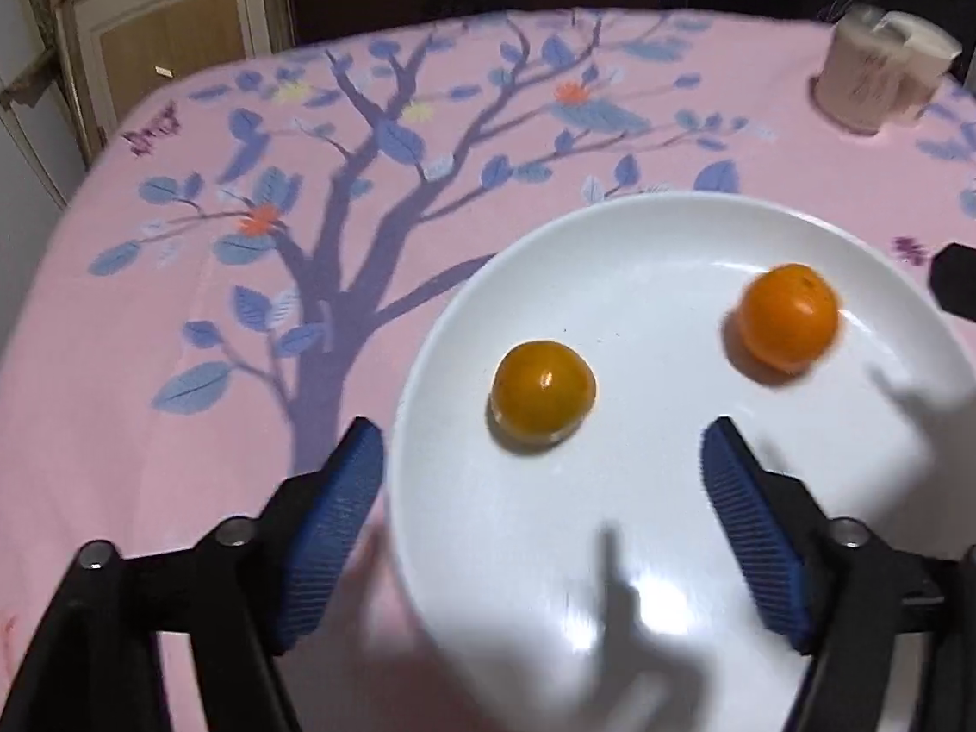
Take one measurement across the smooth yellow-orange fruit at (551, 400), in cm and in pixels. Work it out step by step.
Actual span ~ 3.6 cm
Endpoints: (492, 384), (590, 411)
Span in pixels = sqrt((590 - 492)**2 + (411 - 384)**2) = 102 px
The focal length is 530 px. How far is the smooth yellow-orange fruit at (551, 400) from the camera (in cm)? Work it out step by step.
Depth = focal length * actual span / span in pixels = 530 * 3.6 / 102 = 18.7 cm
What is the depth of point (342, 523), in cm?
8.9
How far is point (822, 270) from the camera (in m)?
0.240
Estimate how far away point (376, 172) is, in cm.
30.8
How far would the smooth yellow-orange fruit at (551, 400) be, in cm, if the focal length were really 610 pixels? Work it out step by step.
Depth = focal length * actual span / span in pixels = 610 * 3.6 / 102 = 21.5 cm
